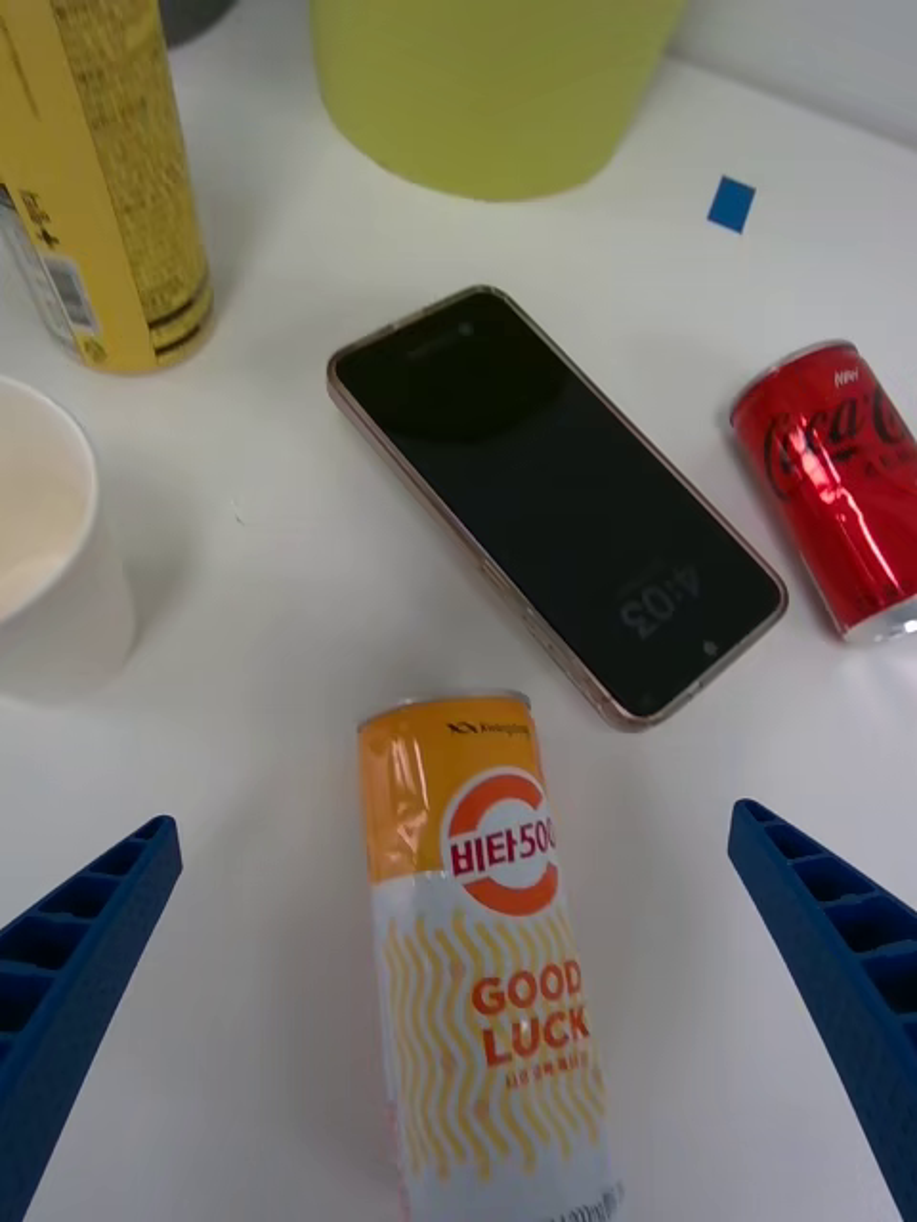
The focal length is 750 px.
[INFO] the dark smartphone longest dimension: 16 cm
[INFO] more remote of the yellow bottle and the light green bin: The light green bin
